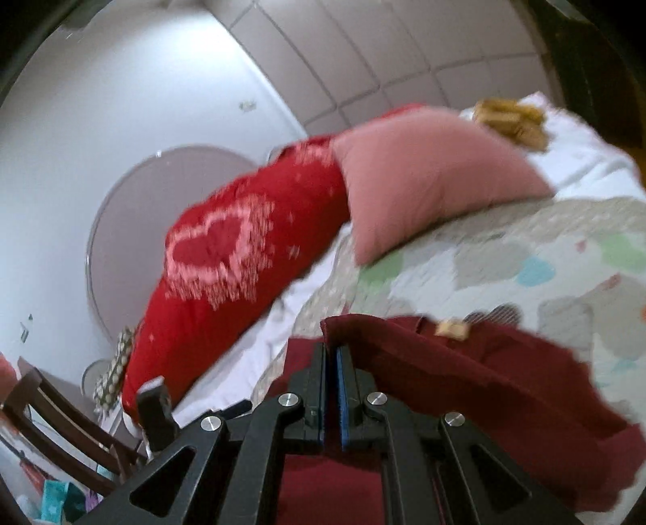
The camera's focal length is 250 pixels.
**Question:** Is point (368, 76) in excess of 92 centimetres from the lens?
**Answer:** Yes.

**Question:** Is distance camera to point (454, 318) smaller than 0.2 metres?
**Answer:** No.

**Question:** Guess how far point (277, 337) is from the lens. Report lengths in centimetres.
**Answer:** 44.2 centimetres.

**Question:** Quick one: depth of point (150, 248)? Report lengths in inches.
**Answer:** 43.7 inches.

